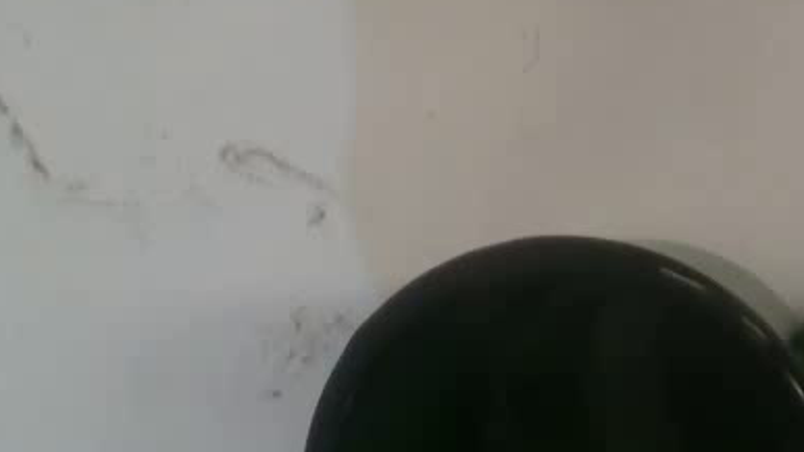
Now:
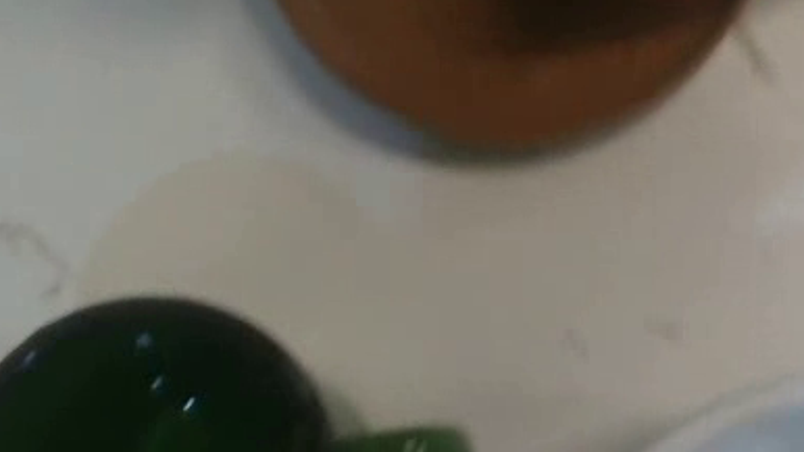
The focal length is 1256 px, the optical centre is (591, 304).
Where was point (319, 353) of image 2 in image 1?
[673, 207]
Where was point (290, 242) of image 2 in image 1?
[588, 72]
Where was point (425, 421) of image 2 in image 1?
out of view
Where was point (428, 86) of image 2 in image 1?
out of view
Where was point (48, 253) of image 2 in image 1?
[294, 172]
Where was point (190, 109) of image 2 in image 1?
out of view
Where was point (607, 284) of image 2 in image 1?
out of view
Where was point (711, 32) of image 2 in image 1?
out of view
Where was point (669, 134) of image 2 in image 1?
out of view
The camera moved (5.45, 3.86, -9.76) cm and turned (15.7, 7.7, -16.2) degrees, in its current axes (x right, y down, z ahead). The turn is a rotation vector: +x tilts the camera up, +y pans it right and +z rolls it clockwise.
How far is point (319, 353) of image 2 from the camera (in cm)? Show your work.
In image 1: (673, 207)
Lens distortion: small
Corrected for the turn = (673, 207) rotated by (-15.7, -7.7, 16.2) degrees = (480, 554)
Disparity in y = 554 - 353 = 201 px
Pixels from centre = 554 - 304 = 250 px
Depth = (focal length · move down - pixels from centre · move ahead) / disparity = (1256 · 3.86 - 250 · (-9.76)) / 201 = (4848.16 - (-2440)) / 201 = 7288.16 / 201 = 36.3 cm
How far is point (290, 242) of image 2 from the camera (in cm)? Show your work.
In image 1: (588, 72)
Lens distortion: small
Corrected for the turn = (588, 72) rotated by (-15.7, -7.7, 16.2) degrees = (437, 399)
Disparity in y = 399 - 242 = 157 px
Pixels from centre = 399 - 304 = 95 px
Depth = (focal length · move down - pixels from centre · move ahead) / disparity = (1256 · 3.86 - 95 · (-9.76)) / 157 = (4848.16 - (-927.2)) / 157 = 5775.36 / 157 = 36.8 cm
